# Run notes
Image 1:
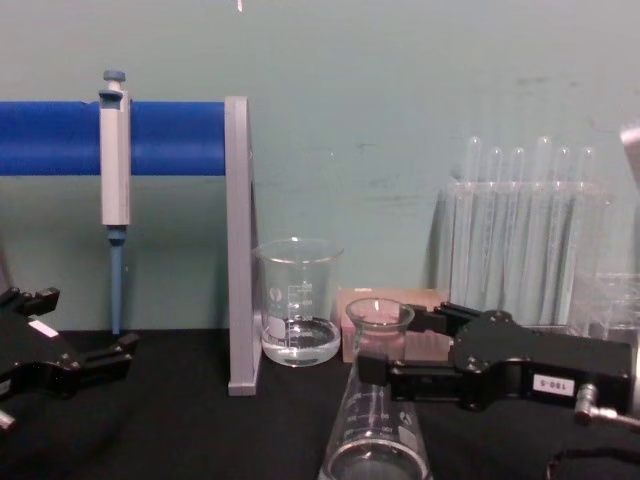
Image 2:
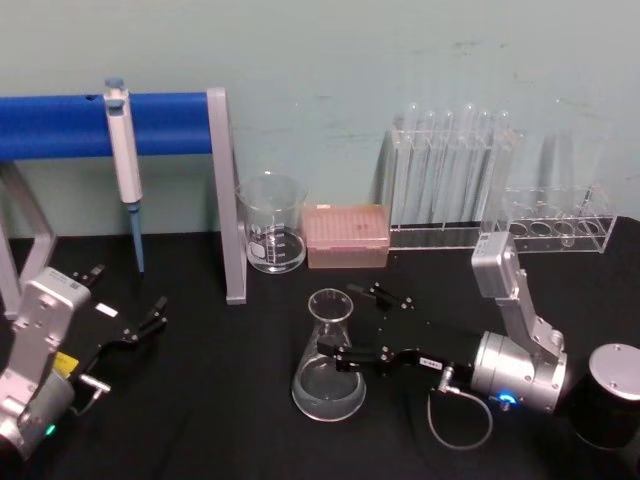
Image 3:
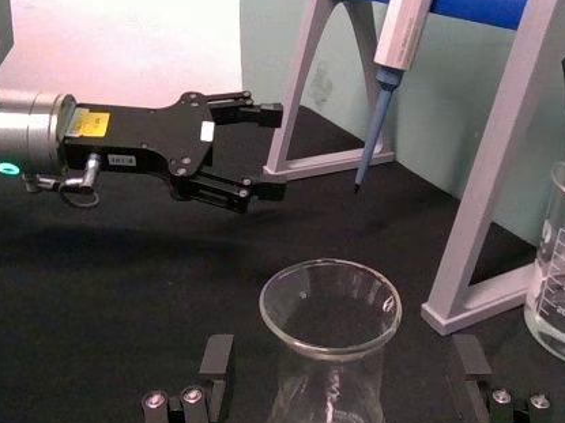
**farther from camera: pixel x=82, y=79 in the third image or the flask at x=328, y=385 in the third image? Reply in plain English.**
Between pixel x=82, y=79 in the third image and the flask at x=328, y=385 in the third image, the greater distance from the camera belongs to pixel x=82, y=79 in the third image.

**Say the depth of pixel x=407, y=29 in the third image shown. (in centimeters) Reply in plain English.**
The camera is separated from pixel x=407, y=29 in the third image shown by 38.4 centimeters.

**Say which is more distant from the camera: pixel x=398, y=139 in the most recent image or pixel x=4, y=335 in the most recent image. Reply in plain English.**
Measured from the camera, the farther of pixel x=398, y=139 in the most recent image and pixel x=4, y=335 in the most recent image is pixel x=398, y=139 in the most recent image.

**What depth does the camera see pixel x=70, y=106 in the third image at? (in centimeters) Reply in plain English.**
The distance from the camera to pixel x=70, y=106 in the third image is 37.0 centimeters.

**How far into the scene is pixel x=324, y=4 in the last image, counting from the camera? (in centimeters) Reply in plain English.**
Along the camera's viewing axis, pixel x=324, y=4 in the last image is 52.6 centimeters out.

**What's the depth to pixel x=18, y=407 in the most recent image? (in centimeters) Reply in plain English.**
The depth of pixel x=18, y=407 in the most recent image is 32.3 centimeters.

